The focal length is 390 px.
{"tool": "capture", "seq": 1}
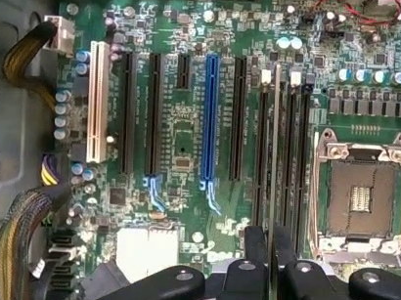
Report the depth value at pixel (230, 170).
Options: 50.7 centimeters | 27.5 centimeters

27.5 centimeters

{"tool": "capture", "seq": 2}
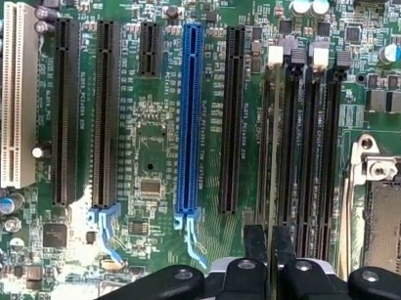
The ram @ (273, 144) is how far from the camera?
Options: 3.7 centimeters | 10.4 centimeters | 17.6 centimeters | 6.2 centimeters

17.6 centimeters

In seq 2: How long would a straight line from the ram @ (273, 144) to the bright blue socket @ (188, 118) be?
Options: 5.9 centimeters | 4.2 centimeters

4.2 centimeters

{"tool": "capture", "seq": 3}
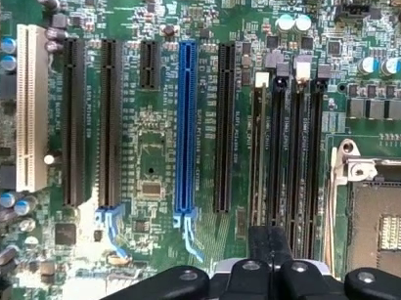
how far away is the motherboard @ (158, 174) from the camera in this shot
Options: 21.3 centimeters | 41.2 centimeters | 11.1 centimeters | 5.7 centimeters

21.3 centimeters

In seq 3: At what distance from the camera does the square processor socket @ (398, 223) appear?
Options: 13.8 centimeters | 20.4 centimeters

20.4 centimeters

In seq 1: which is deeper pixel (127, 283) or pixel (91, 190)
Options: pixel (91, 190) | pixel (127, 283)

pixel (91, 190)

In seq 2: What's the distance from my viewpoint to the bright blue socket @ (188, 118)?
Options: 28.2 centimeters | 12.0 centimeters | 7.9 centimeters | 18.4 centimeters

18.4 centimeters

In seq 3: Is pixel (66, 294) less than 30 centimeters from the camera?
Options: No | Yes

Yes

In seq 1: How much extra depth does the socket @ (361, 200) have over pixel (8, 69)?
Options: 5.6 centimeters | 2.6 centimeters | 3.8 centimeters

5.6 centimeters

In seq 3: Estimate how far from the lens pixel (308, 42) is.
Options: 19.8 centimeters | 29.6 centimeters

19.8 centimeters

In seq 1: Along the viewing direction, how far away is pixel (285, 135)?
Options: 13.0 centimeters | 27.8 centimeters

27.8 centimeters

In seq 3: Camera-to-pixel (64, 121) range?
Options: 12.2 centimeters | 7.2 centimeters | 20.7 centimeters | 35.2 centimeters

20.7 centimeters

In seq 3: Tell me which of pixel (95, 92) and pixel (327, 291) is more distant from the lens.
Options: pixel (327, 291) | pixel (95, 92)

pixel (95, 92)

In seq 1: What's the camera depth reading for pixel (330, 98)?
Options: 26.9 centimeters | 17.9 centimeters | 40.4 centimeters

26.9 centimeters

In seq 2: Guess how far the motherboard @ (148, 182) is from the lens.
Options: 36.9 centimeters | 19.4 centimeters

19.4 centimeters

